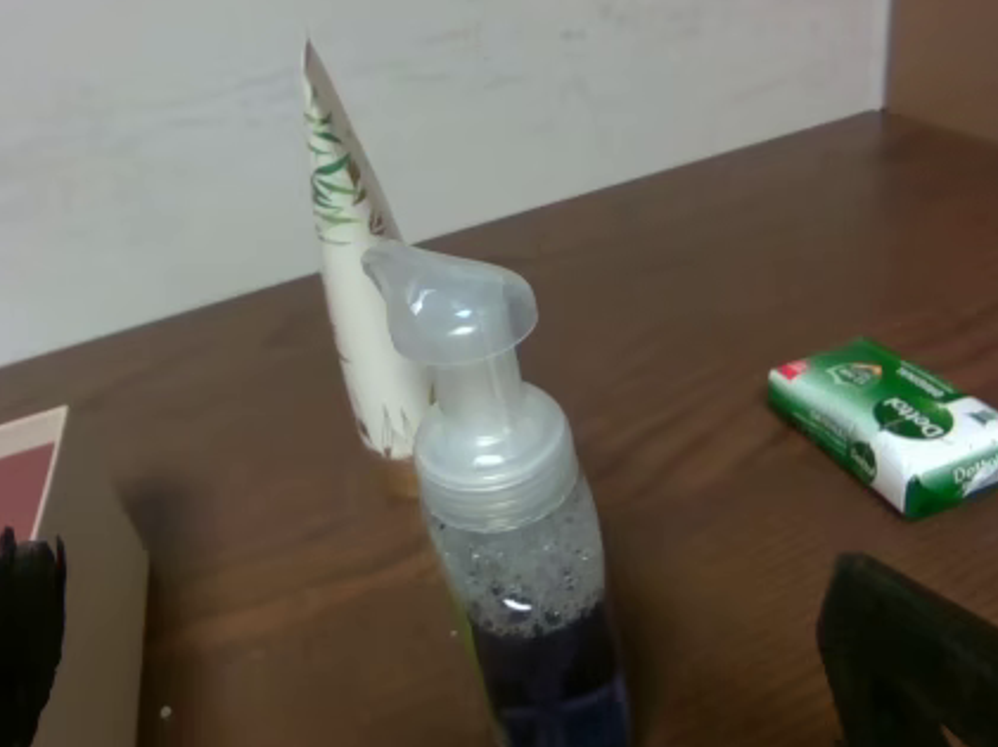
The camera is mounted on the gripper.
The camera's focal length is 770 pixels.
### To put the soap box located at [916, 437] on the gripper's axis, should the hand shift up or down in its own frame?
Down

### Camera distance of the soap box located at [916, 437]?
29.9 centimetres

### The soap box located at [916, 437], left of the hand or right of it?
Right

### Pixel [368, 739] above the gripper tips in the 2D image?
No

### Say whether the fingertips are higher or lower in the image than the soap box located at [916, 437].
Lower

